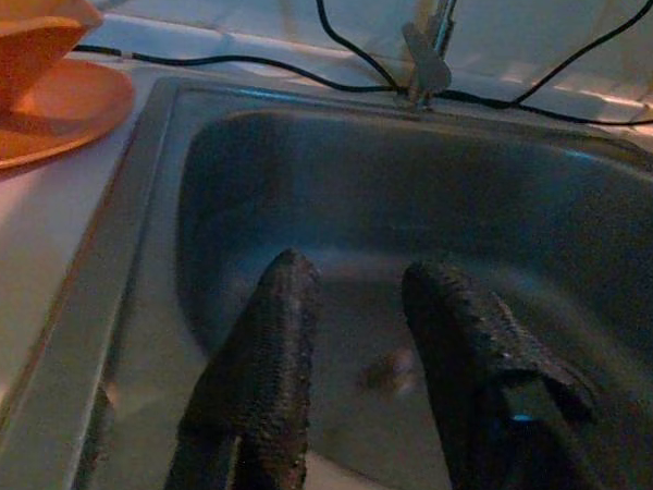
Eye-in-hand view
Query: Depth reading at the point at column 102, row 252?
Result: 17.0 cm.
Query: Measure how far the point at column 520, row 358 and the point at column 102, row 252 are from each other.
Result: 15.8 cm.
Query: The point at column 407, row 53: how much farther than the point at column 116, row 181?
Result: 24.6 cm.
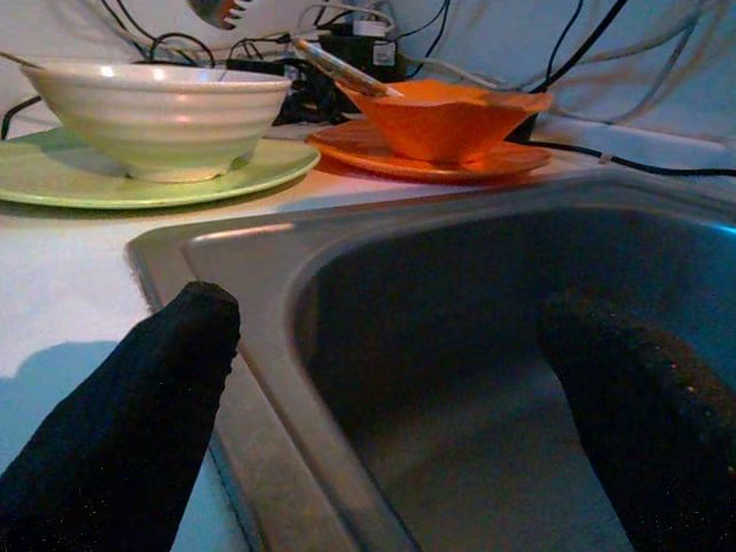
Query: Depth reading at the point at column 512, row 235?
Result: 33.3 cm.
Query: Measure how far the point at column 512, row 235 and the point at column 319, row 467 are from each other.
Result: 25.7 cm.
Query: The point at column 320, row 230: how much farther than the point at column 610, row 376?
Result: 18.0 cm.
